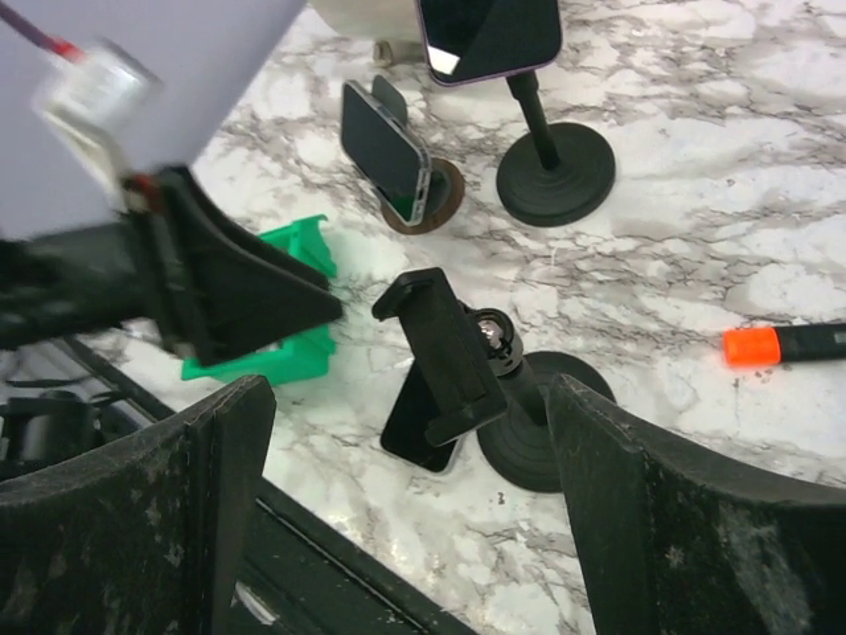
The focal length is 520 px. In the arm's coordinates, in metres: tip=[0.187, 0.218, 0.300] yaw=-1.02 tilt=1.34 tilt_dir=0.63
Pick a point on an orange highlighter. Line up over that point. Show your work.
Orange highlighter: at (809, 343)
Where the gripper would land: (550, 502)
Offset right in the image ≈ 0.194 m
Offset up in the image ≈ 0.092 m
Image right, in the arm's axes = (cos(yaw), sin(yaw)) = (cos(-1.02), sin(-1.02)) = (0.523, -0.852)
Image up, in the arm's axes = (-sin(yaw), cos(yaw)) = (0.852, 0.523)
Move = offset right × image right + offset up × image up = 0.194 × (0.523, -0.852) + 0.092 × (0.852, 0.523) = (0.180, -0.117) m
New position = tip + move = (0.187, 0.218) + (0.180, -0.117) = (0.367, 0.101) m
Length of the move = √(0.180² + (-0.117)²) = 0.215 m
Lined up before the move (within 0.02 m)? 0.215 ≥ 0.02, so no
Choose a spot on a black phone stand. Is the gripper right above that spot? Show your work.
Black phone stand: at (557, 172)
Where the gripper would land: (550, 502)
Offset right in the image ≈ 0.043 m
Offset up in the image ≈ 0.286 m
Image right, in the arm's axes = (cos(yaw), sin(yaw)) = (cos(-1.02), sin(-1.02)) = (0.523, -0.852)
Image up, in the arm's axes = (-sin(yaw), cos(yaw)) = (0.852, 0.523)
Move = offset right × image right + offset up × image up = 0.043 × (0.523, -0.852) + 0.286 × (0.852, 0.523) = (0.266, 0.113) m
New position = tip + move = (0.187, 0.218) + (0.266, 0.113) = (0.453, 0.331) m
Length of the move = √(0.266² + 0.113²) = 0.289 m
Lined up (within 0.02 m)? 0.289 ≥ 0.02, so no
